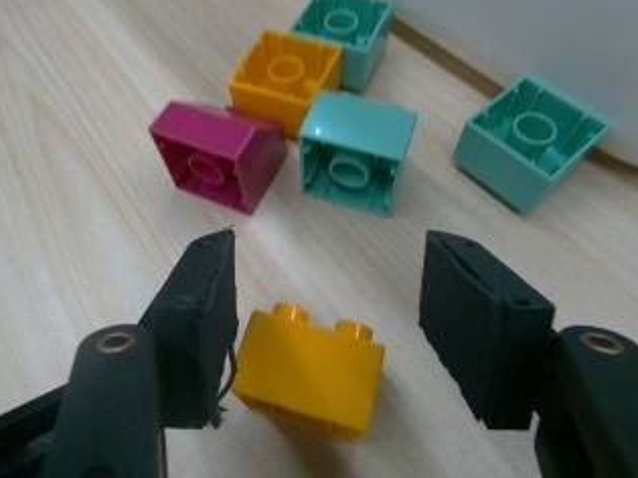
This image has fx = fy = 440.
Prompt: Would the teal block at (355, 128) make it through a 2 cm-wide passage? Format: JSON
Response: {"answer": false}

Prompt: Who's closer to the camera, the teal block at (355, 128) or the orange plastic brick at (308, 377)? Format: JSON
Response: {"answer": "orange plastic brick"}

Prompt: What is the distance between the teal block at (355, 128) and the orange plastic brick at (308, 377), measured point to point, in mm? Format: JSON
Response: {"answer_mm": 72}

